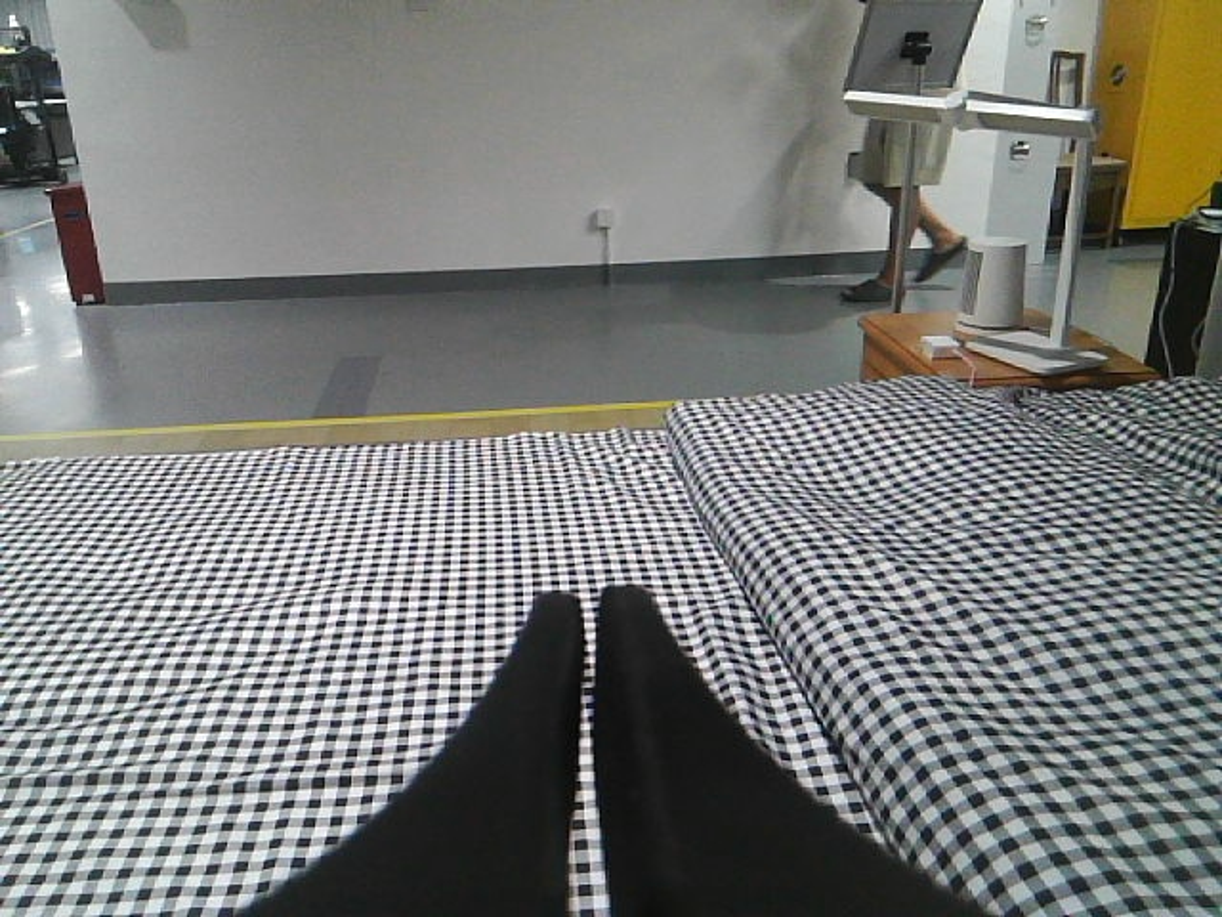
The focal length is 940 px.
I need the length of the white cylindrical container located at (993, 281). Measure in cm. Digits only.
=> 18.2
